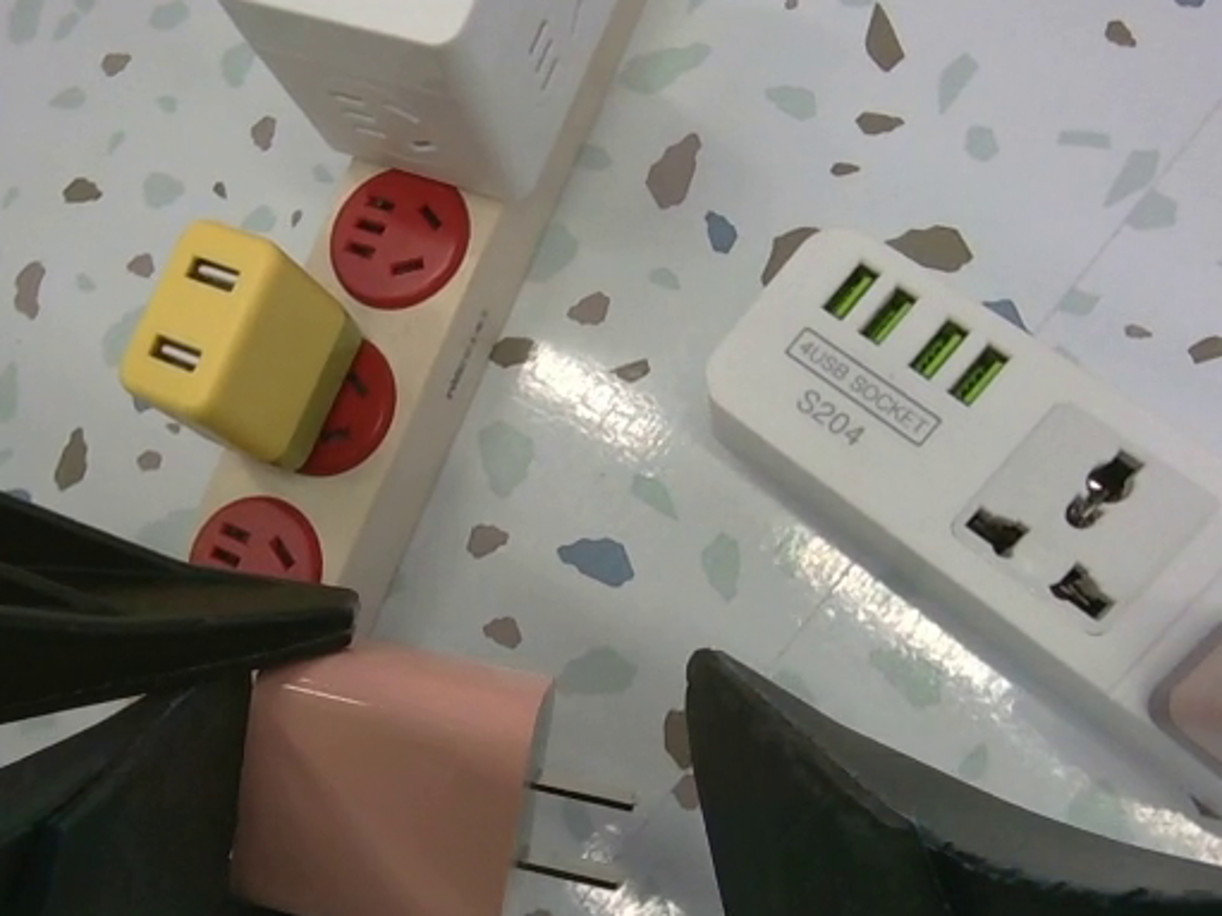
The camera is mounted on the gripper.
Q1. need width of the yellow plug
(Unit: cm) A rough figure will do.
A1. Maybe 5 centimetres.

Q2. Report the point-to-point distance between the white cube socket located at (443, 77) and the cream power strip located at (979, 472). (Unit: cm) A rough figure will do.
A2. They're about 13 centimetres apart.

